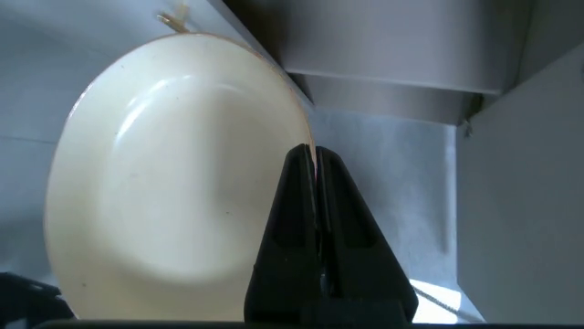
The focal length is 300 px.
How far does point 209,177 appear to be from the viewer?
175 mm

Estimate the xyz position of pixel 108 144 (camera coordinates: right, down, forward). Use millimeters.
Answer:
(-110, -12, 179)

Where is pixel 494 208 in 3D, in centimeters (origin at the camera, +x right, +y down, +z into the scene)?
(29.2, 6.4, 42.9)

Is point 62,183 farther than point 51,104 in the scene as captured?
No

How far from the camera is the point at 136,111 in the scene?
0.180 meters

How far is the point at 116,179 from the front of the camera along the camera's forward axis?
0.181 m

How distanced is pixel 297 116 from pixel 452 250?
0.865 metres

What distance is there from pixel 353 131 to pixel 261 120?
0.794 meters

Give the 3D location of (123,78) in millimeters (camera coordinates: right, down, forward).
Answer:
(-93, -48, 167)

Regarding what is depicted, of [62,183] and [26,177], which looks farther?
[26,177]

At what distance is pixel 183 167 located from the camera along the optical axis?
0.178 m

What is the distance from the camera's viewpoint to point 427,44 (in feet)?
1.589

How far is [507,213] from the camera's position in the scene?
37.7 centimetres

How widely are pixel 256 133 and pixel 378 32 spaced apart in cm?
43.6

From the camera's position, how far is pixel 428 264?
857 mm

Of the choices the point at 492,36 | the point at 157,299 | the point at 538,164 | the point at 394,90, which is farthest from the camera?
the point at 394,90

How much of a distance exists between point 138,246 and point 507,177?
1.359 feet

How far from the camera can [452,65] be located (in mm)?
471

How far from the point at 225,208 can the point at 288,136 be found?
56mm

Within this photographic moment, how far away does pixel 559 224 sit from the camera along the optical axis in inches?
10.10

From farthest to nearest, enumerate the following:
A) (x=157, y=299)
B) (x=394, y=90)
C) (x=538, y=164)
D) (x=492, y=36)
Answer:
(x=394, y=90)
(x=492, y=36)
(x=538, y=164)
(x=157, y=299)

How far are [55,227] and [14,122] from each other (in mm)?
573

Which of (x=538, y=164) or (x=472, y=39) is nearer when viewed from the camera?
(x=538, y=164)
